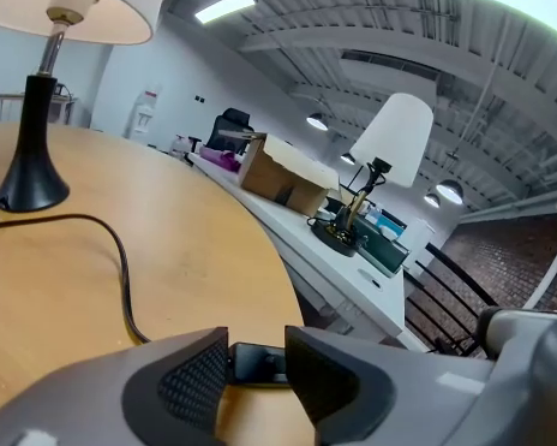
closer one? the spot at pixel (363, 178) / the spot at pixel (190, 249)
Answer in a sentence.
Between the spot at pixel (363, 178) and the spot at pixel (190, 249), the one more in the foreground is the spot at pixel (190, 249).
Which is the more distant of the spot at pixel (280, 396) and the spot at pixel (252, 229)? Answer in a sentence.
Checking the spot at pixel (280, 396) against the spot at pixel (252, 229), the farther from the camera turns out to be the spot at pixel (252, 229).
Looking at this photo, what's the depth of the spot at pixel (412, 148) (centimetres)? Answer in a sentence.
The spot at pixel (412, 148) lies at roughly 32.8 centimeters from the camera.
What depth would a depth sensor at the camera report for the spot at pixel (358, 238) (centimetres)? Answer in a sentence.
In camera coordinates, the spot at pixel (358, 238) has a depth of 42.4 centimeters.
Say the depth of the spot at pixel (151, 220). I need it in centimetres. Answer in a sentence.
The spot at pixel (151, 220) sits 19.5 centimeters from the camera.
What's the straight distance from the spot at pixel (358, 238) over to the spot at pixel (280, 396) (centimetres)? Answer in a sentence.
Between the spot at pixel (358, 238) and the spot at pixel (280, 396), the distance is 38.7 centimeters.
Distance between the spot at pixel (252, 229) and the spot at pixel (151, 220) please
I need it in centimetres. Answer in a sentence.
The spot at pixel (252, 229) and the spot at pixel (151, 220) sit about 17.2 centimeters from each other.
Kindly provide the distance between the spot at pixel (363, 178) and the spot at pixel (412, 148). I need it in centimetres. Answer in a sentence.
The vector from the spot at pixel (363, 178) to the spot at pixel (412, 148) has a length of 559.4 centimeters.
